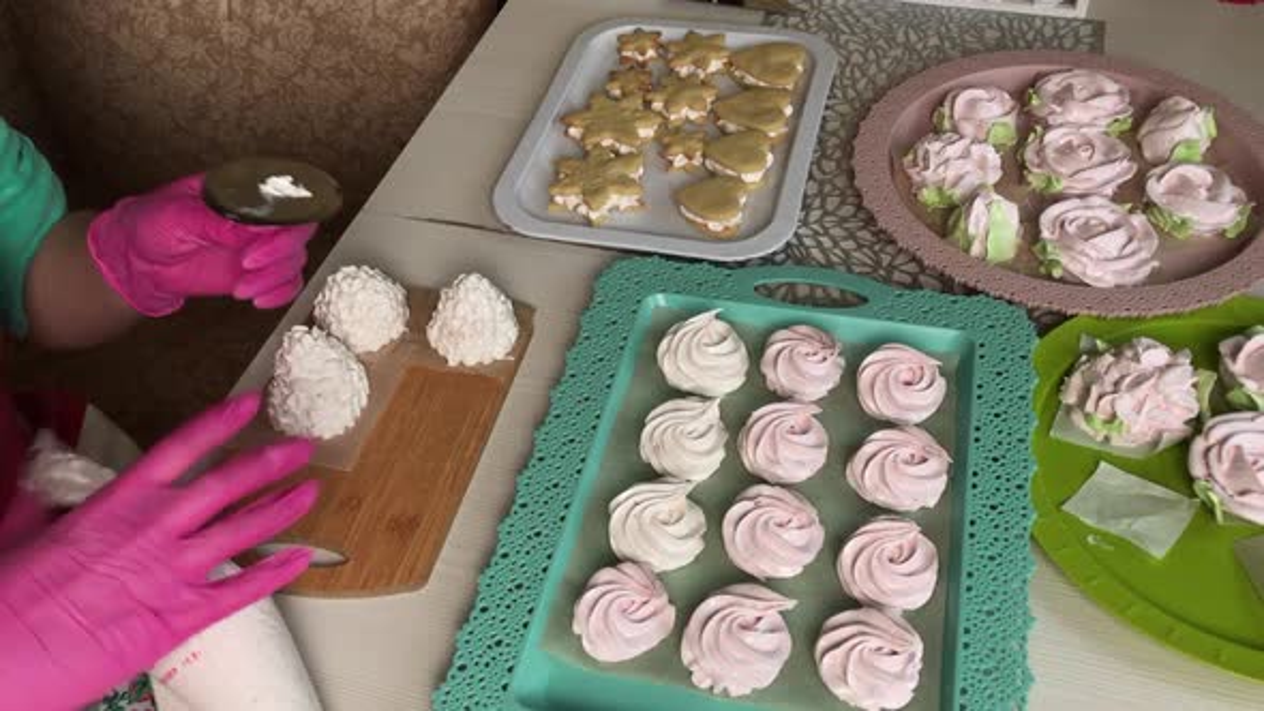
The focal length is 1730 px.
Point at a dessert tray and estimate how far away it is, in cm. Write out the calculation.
Pixel: (656, 178)
Endpoints: (502, 174), (815, 135)
Apparent span = sqrt((815 - 502)^2 + (174 - 135)^2) = 315 px
Actual span: about 22.2 cm
Distance from the camera = focal length * actual span / apparent span = 1730 * 22.2 / 315 = 121.9 cm
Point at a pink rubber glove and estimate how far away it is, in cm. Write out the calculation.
Pixel: (193, 251)
Endpoints: (88, 238), (303, 264)
Apparent span = sqrt((303 - 88)^2 + (264 - 238)^2) = 217 px
Actual span: about 13.3 cm
Distance from the camera = focal length * actual span / apparent span = 1730 * 13.3 / 217 = 106.0 cm
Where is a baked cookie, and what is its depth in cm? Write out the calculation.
Pixel: (613, 125)
Endpoints: (562, 120), (660, 123)
Apparent span = sqrt((660 - 562)^2 + (123 - 120)^2) = 98 px
Actual span: about 7.2 cm
Distance from the camera = focal length * actual span / apparent span = 1730 * 7.2 / 98 = 127.1 cm
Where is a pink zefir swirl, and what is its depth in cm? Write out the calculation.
Pixel: (738, 639)
Endpoints: (699, 686), (776, 594)
Apparent span = sqrt((776 - 699)^2 + (686 - 594)^2) = 120 px
Actual span: about 6.6 cm
Distance from the camera = focal length * actual span / apparent span = 1730 * 6.6 / 120 = 95.2 cm
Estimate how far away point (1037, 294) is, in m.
1.11
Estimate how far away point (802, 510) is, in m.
1.00
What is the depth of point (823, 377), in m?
1.06
